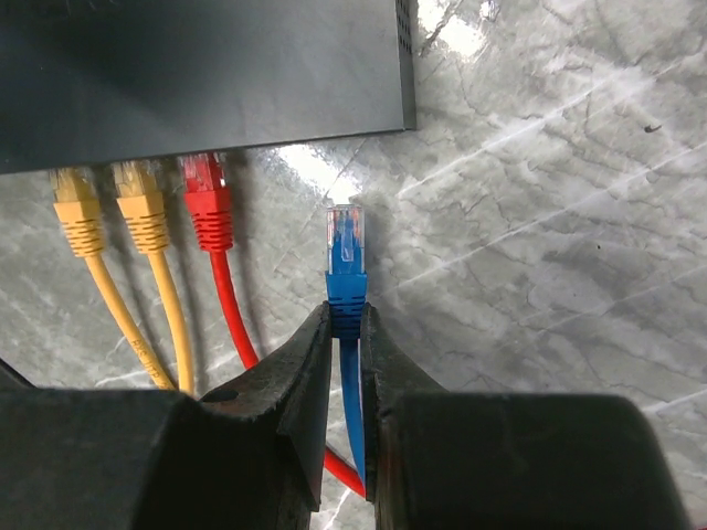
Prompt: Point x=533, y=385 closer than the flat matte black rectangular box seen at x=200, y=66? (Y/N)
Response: N.

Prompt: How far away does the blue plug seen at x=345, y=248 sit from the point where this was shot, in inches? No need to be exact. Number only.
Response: 5

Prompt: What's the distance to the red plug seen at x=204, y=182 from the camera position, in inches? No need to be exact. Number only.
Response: 6

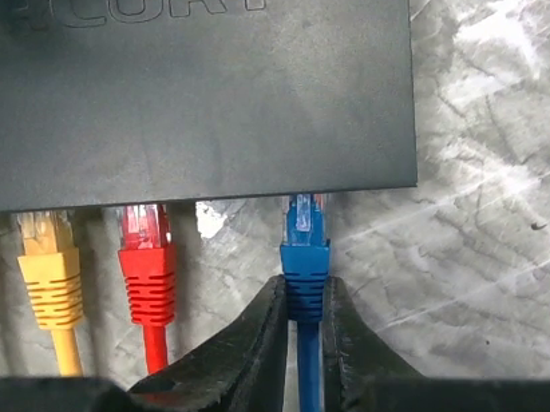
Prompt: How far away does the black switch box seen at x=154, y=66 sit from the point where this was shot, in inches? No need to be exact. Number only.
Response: 5

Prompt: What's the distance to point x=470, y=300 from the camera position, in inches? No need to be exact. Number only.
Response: 6

